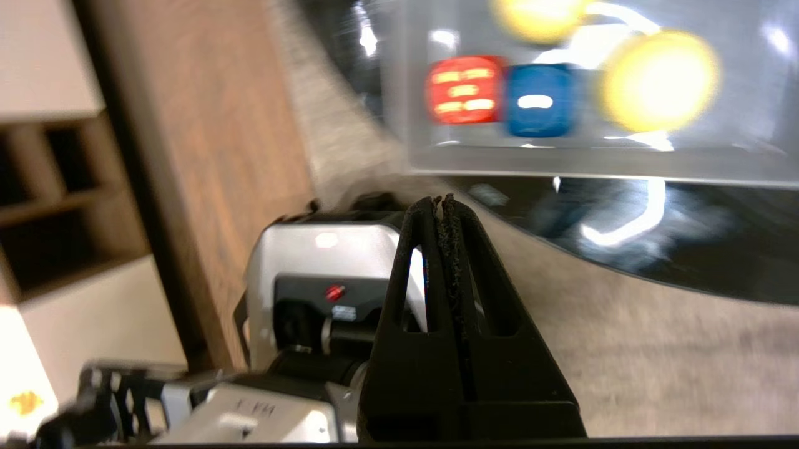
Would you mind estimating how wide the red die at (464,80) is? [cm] Edge to edge, the red die at (464,80) spans 5.5 centimeters.
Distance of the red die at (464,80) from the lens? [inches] From where the picture was taken, the red die at (464,80) is about 11.6 inches away.
